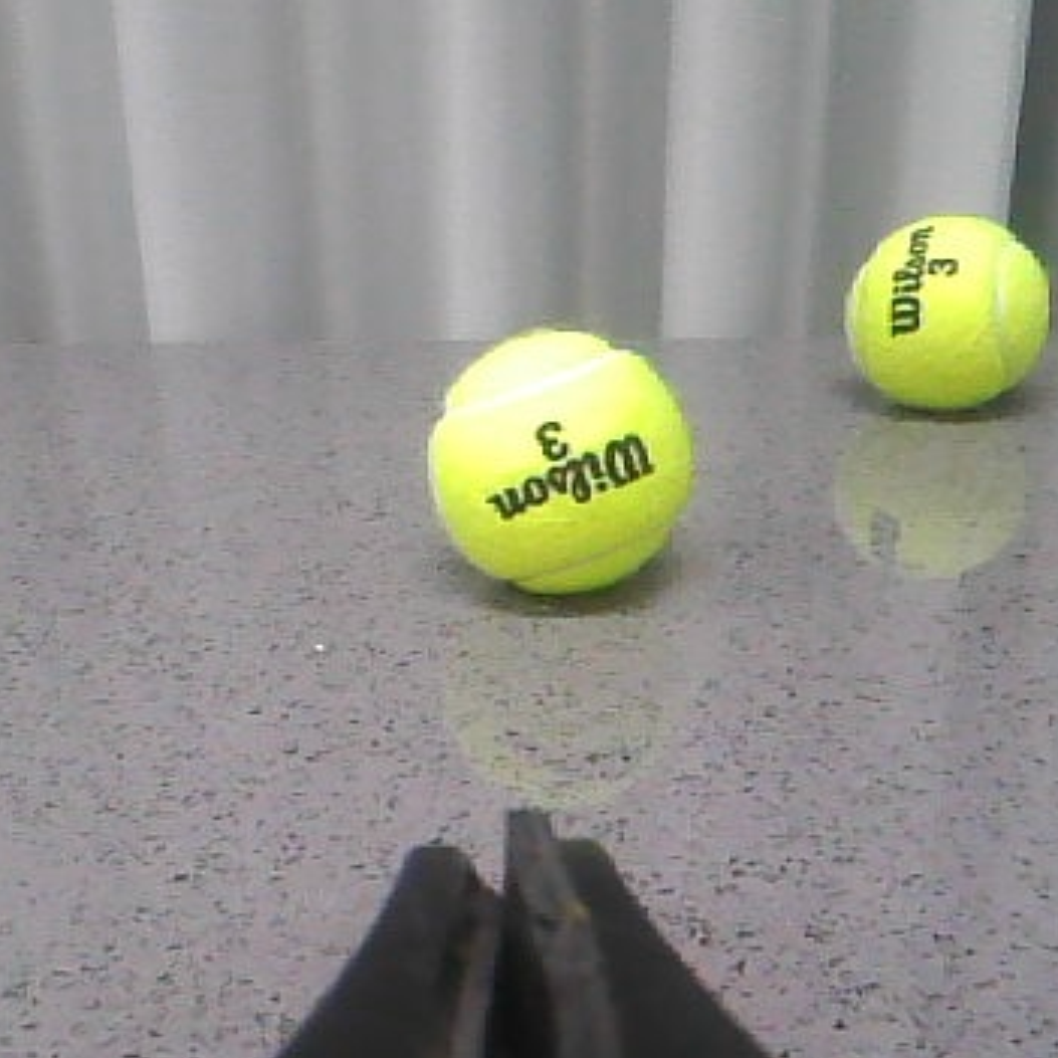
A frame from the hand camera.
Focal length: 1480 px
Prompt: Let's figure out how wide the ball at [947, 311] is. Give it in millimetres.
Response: 66mm.

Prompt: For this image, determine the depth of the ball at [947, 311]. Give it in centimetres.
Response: 49.1cm.

